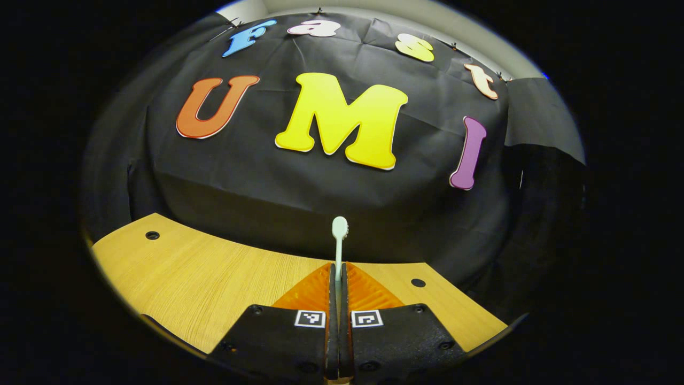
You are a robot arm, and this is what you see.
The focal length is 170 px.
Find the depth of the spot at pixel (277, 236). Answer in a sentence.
The distance between the camera and the spot at pixel (277, 236) comes out to 0.443 meters.
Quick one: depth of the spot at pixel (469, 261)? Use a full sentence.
By my estimate, the spot at pixel (469, 261) is 0.521 meters from the camera.
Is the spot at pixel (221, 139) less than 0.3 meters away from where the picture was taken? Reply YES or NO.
NO.
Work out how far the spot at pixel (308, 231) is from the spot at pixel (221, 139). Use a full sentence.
The distance of the spot at pixel (308, 231) from the spot at pixel (221, 139) is about 0.386 meters.
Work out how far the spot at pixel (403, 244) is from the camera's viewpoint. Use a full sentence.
Relative to the camera, the spot at pixel (403, 244) sits at a depth of 0.512 meters.
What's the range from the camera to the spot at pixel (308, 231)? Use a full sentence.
Relative to the camera, the spot at pixel (308, 231) sits at a depth of 0.454 meters.
